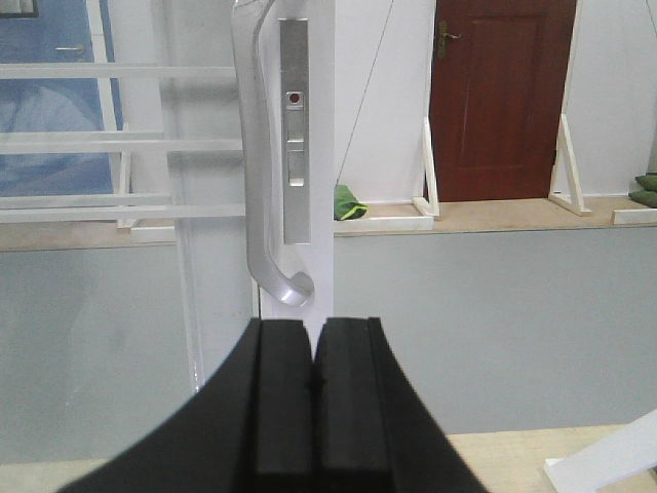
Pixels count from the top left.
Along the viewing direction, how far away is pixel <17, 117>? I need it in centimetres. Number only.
47.6
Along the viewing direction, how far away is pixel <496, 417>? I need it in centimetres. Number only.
141.5
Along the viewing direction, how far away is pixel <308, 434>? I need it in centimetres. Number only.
7.8
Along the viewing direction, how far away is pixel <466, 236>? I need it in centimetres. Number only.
275.6
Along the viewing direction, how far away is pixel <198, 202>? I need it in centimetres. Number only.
49.0
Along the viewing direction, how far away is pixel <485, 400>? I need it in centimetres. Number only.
148.5
